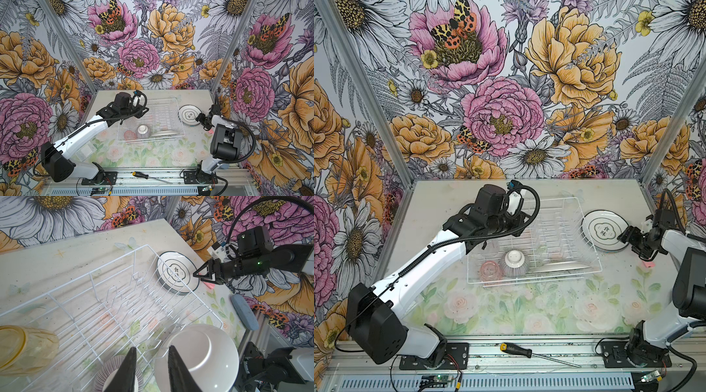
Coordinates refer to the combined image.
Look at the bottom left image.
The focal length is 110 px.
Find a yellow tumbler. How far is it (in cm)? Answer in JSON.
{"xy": [25, 349], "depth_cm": 17.6}
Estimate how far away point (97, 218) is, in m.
0.453
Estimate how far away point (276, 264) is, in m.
0.279
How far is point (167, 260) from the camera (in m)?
0.493
